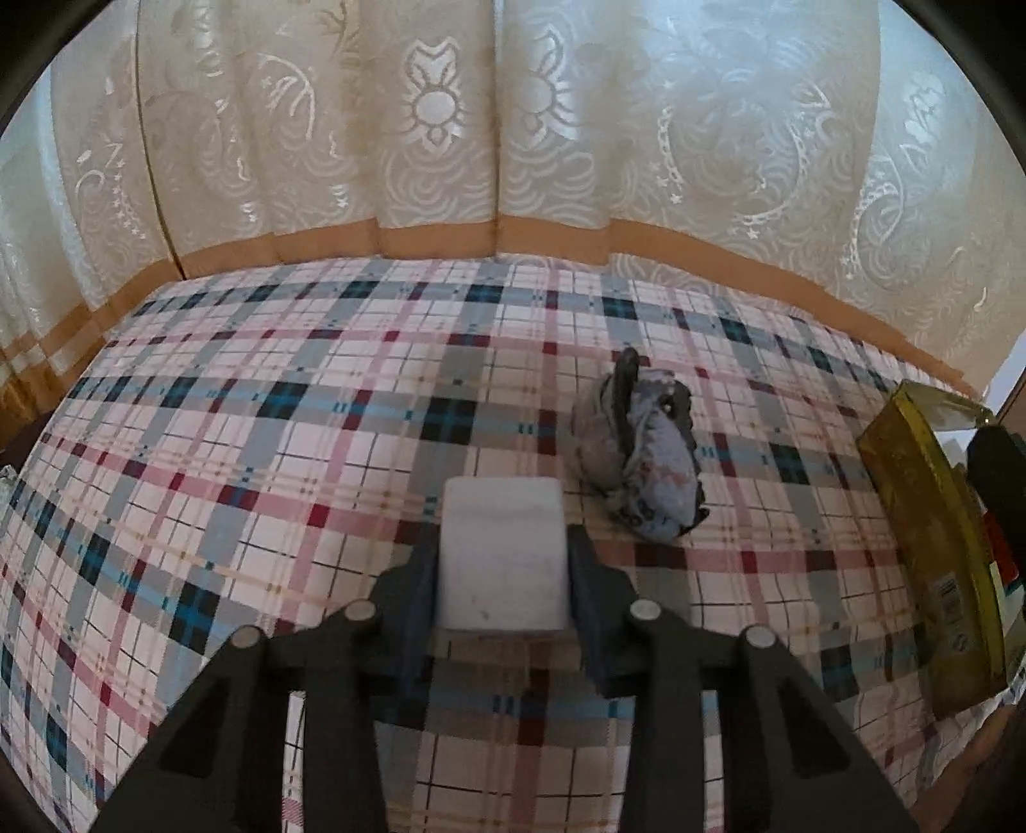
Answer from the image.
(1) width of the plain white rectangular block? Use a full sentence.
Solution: The plain white rectangular block measures 1.4 inches across.
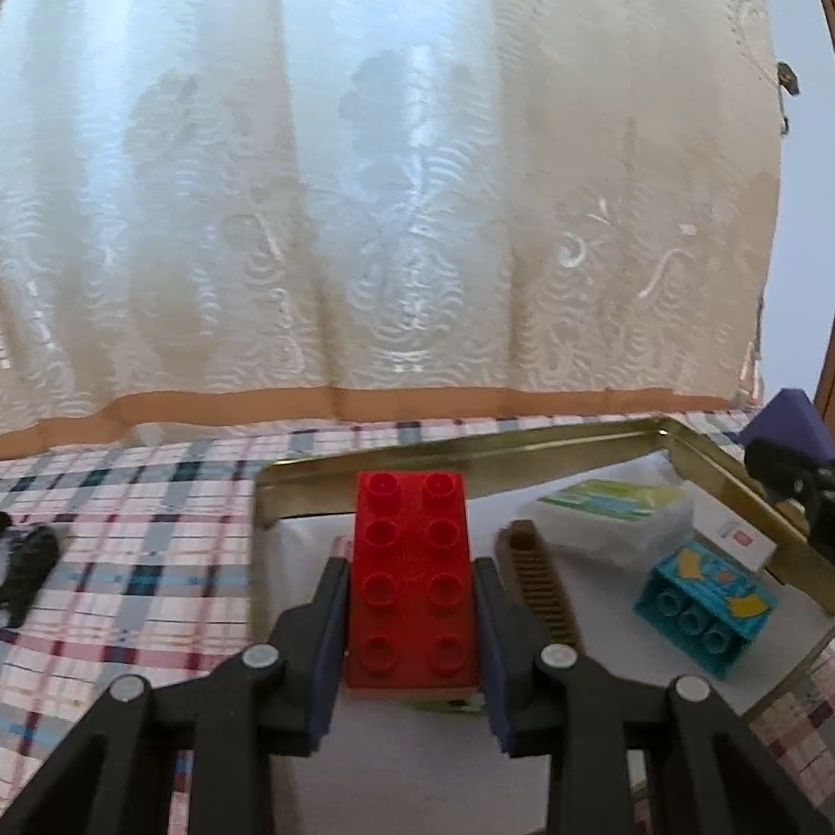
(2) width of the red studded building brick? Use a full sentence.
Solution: The red studded building brick measures 1.1 inches across.
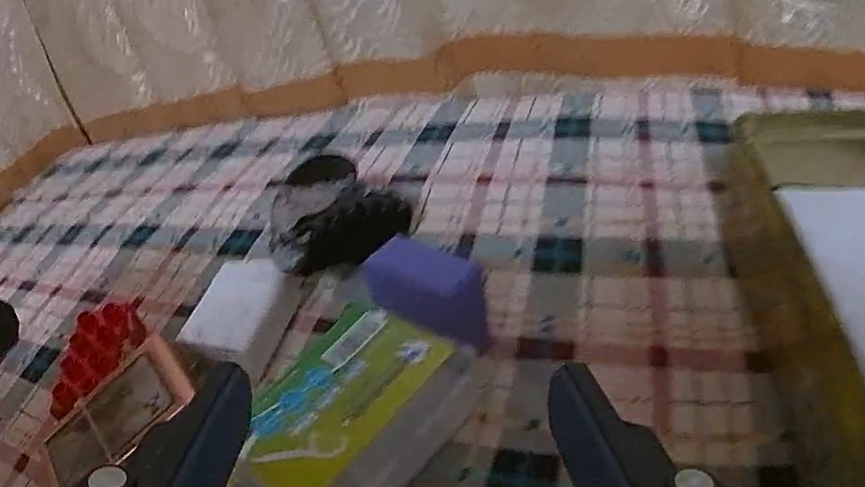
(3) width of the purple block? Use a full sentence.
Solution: The purple block measures 1.0 inches across.
